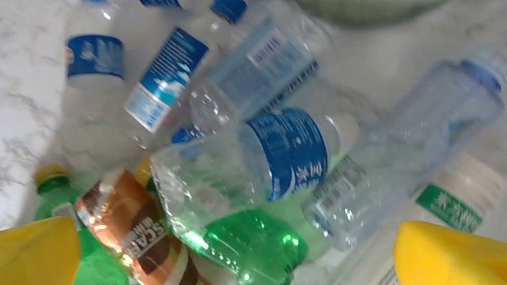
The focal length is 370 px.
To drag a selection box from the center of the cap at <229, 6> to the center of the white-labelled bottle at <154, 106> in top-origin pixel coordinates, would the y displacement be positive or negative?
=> positive
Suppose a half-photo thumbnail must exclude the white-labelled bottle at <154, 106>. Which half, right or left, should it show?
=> right
